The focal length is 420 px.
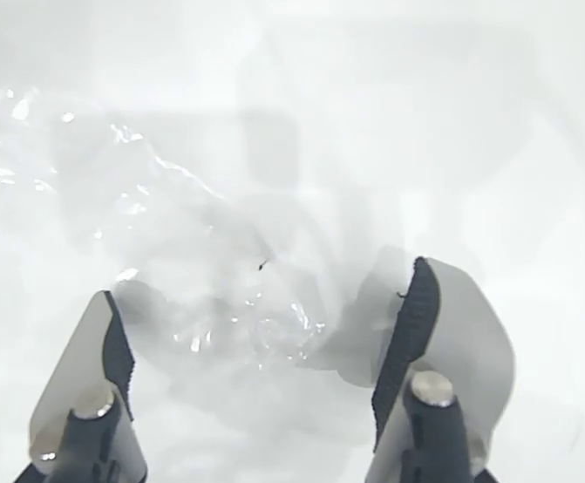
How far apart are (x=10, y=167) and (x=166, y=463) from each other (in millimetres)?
109

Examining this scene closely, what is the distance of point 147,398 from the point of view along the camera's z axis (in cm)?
13.1

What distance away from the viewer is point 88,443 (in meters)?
0.07

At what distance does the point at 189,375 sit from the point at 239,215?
0.181ft

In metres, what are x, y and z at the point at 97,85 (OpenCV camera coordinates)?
(-0.051, -0.040, 0.108)

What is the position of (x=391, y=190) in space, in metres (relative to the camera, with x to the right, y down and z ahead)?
(0.026, -0.014, 0.117)

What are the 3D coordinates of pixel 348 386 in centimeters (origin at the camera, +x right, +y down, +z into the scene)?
(1.7, 4.8, 13.3)

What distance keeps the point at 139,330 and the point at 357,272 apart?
0.227 feet

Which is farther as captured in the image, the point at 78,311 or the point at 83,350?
the point at 78,311

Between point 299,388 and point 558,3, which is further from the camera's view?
point 299,388

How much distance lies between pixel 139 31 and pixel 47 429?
0.10 meters

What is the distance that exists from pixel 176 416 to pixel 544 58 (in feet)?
0.49

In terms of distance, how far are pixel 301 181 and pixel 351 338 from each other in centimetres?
5.1

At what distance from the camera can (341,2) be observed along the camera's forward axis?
0.345 ft

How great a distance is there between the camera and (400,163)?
11.5cm

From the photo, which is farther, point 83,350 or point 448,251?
point 448,251

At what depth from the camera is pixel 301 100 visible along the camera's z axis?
0.11m

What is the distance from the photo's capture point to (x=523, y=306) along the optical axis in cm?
12.8

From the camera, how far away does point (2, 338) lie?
0.12 m

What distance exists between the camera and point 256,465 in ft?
0.46

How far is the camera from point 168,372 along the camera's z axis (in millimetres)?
129
